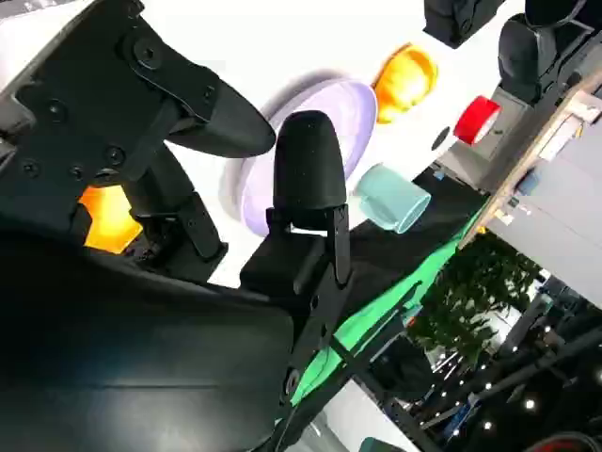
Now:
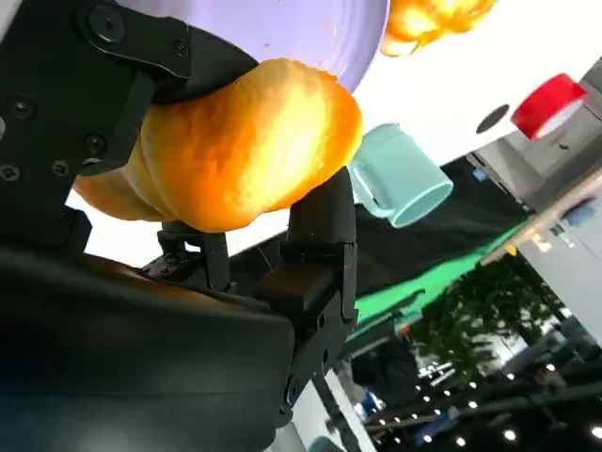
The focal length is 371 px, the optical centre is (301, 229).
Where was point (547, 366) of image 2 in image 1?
[544, 329]
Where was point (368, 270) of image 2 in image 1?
[375, 274]
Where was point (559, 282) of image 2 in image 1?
[529, 248]
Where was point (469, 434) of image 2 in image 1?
[492, 416]
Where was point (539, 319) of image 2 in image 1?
[523, 286]
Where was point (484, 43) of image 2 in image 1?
[426, 100]
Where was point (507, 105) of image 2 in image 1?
[448, 127]
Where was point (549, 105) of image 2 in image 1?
[477, 120]
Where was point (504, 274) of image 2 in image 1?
[481, 253]
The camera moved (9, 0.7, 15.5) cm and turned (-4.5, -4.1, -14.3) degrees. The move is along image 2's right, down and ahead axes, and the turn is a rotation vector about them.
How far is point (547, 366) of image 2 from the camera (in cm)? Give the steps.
In image 1: (544, 329)
Lens distortion: small
Corrected for the turn = (544, 329) rotated by (4.5, 4.1, 14.3) degrees = (547, 364)
Disparity in y = 364 - 366 = -2 px, too small to triangulate
Estimated depth ≈ 372.2 cm
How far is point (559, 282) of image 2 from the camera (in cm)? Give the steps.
In image 1: (529, 248)
Lens distortion: small
Corrected for the turn = (529, 248) rotated by (4.5, 4.1, 14.3) degrees = (556, 281)
Disparity in x = 556 - 559 = -3 px, too small to triangulate
Estimated depth ≈ 211.6 cm
